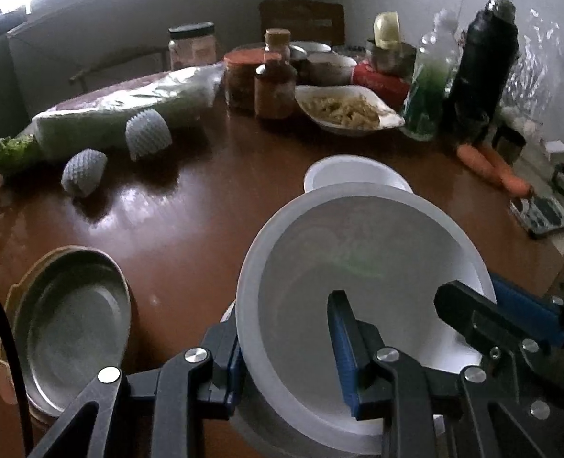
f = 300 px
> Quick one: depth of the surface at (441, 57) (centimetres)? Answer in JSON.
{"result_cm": 34.4}
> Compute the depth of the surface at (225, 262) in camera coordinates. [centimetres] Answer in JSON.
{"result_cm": 27.2}
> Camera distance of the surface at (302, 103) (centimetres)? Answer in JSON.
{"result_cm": 45.5}
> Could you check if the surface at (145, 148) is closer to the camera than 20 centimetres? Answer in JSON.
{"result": false}
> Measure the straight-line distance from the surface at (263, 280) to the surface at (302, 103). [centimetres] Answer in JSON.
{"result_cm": 42.1}
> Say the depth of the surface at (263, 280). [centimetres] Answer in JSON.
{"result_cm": 10.2}
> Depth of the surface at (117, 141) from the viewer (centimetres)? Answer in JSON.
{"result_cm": 36.1}
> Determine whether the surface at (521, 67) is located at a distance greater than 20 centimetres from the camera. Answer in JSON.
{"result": true}
